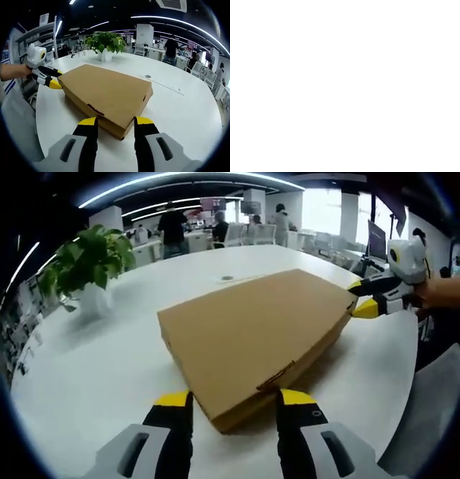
The distance separating pixel [107, 116] and the potted green plant @ [105, 43] is roughly 24.2in.
The small round port @ [148, 76] sits 17.1in from the camera.
Seen from the camera, the potted green plant @ [105, 43] lies at a depth of 22.4in.
Pixel [113, 80] appears at a camera distance of 7.6in.
